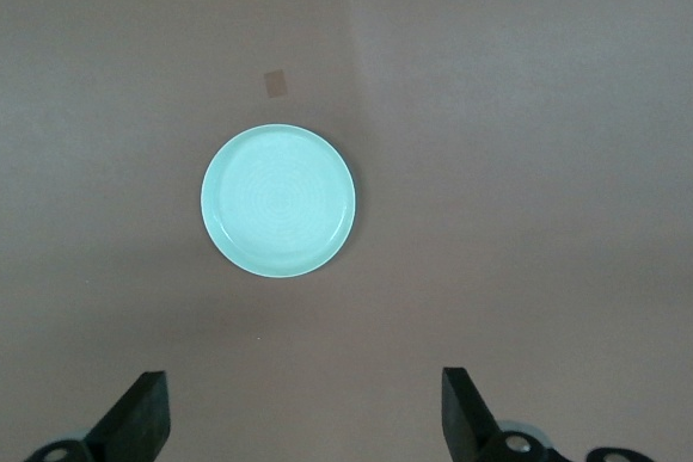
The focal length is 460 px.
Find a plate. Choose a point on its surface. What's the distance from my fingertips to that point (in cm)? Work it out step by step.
Where the fingertips would meet: at (308, 378), depth ≈ 16.4 cm
Plate: at (278, 186), depth ≈ 56.3 cm
Ahead = object depth - fingertip depth = 56.3 - 16.4 = 39.9 cm
Right of the fingertips ≈ -6.0 cm
Down from the fingertips ≈ -8.2 cm
Distance = √(ahead² + right² + down²) = √(39.9² + (-6.0)² + (-8.2)²) = 41.2 cm
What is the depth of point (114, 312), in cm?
58.5
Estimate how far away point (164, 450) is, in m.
0.607
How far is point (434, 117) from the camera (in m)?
0.553
